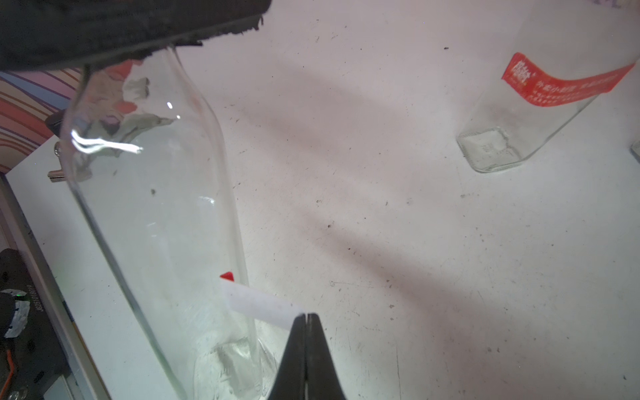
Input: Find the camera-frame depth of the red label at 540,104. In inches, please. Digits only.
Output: 6.4
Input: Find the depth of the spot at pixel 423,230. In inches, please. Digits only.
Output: 8.9
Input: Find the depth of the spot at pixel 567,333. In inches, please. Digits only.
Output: 6.9
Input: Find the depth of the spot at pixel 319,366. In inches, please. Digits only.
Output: 2.6
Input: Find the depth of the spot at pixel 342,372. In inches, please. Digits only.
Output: 7.4
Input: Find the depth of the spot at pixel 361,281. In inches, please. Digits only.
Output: 8.5
